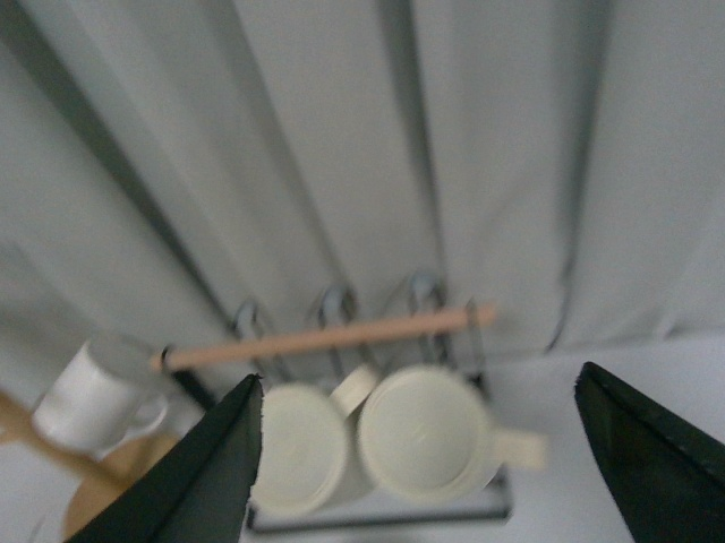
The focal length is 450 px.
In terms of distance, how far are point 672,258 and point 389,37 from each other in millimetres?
278

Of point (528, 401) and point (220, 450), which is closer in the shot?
point (220, 450)

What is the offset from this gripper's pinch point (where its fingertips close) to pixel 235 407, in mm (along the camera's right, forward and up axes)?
(-32, -15, -2)

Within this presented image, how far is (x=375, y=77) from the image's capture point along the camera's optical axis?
0.742ft

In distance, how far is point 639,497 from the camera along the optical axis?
8.0cm

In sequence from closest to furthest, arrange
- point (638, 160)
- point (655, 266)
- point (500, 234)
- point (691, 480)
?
1. point (691, 480)
2. point (638, 160)
3. point (500, 234)
4. point (655, 266)

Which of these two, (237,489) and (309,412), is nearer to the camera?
(237,489)

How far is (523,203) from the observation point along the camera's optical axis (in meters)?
0.304

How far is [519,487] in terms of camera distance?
34.1 cm

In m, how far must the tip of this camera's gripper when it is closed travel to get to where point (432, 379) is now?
0.146

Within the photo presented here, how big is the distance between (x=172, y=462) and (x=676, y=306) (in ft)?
1.481

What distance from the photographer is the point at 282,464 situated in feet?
0.814

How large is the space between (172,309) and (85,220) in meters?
0.097

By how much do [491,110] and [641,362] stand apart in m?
0.267

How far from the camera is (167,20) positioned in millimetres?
213

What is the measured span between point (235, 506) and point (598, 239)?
31.5 centimetres

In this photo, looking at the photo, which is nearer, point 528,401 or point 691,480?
point 691,480

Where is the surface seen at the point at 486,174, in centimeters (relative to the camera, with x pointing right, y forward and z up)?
(7.5, 27.5, 6.3)

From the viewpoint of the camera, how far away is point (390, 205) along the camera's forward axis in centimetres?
29.4

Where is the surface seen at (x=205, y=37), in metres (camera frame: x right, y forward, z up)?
(-0.078, 0.222, 0.119)

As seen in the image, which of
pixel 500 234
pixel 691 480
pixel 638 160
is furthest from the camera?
pixel 500 234

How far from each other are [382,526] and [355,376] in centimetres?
16.6

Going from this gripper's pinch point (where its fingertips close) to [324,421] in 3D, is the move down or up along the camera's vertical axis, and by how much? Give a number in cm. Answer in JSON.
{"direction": "down", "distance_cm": 5.6}

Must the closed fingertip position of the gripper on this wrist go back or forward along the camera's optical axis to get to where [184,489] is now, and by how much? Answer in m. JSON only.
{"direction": "back", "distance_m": 0.034}

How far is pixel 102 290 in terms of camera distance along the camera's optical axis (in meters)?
0.359

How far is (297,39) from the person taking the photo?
0.210 m

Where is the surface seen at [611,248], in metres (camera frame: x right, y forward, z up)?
(0.183, 0.331, 0.021)
